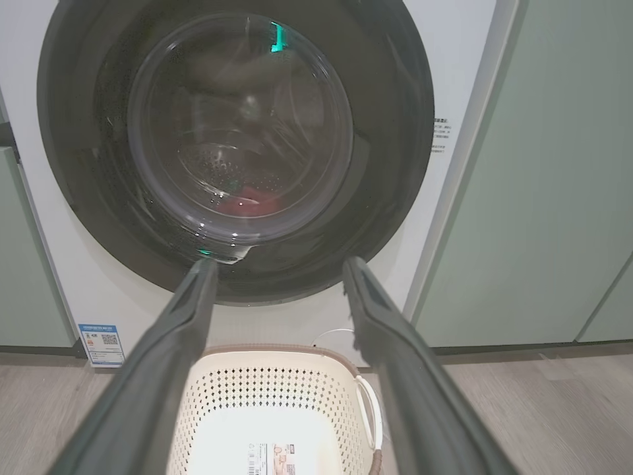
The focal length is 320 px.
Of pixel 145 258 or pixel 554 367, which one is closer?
pixel 145 258

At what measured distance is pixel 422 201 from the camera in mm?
506

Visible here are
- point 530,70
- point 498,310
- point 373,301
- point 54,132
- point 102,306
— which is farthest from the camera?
point 498,310

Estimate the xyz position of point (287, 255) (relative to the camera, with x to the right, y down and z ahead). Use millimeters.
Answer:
(-46, 28, 499)

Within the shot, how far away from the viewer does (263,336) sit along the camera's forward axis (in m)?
0.62

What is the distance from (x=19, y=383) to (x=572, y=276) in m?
1.13

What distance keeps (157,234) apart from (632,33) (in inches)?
28.26

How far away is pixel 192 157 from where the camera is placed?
17.98 inches

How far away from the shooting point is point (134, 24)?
327 millimetres

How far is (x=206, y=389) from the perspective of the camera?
56.1cm

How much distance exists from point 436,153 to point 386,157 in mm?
81

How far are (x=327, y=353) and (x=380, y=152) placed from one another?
0.35 meters

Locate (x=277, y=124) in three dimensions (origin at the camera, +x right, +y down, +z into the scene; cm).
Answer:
(-5.5, -15.7, 44.2)

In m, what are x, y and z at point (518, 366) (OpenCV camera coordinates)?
(0.478, 0.307, 0.806)

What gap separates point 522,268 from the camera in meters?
0.62

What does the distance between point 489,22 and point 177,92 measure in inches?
15.55

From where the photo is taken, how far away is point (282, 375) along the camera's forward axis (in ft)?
1.94

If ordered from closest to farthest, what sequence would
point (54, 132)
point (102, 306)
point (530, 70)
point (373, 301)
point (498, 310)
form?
point (373, 301)
point (54, 132)
point (530, 70)
point (102, 306)
point (498, 310)

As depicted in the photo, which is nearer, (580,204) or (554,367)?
(580,204)

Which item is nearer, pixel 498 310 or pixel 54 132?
pixel 54 132

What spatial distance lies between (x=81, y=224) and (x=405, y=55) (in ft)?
1.63

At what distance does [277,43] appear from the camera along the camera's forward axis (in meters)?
0.38

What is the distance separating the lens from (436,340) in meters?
0.69
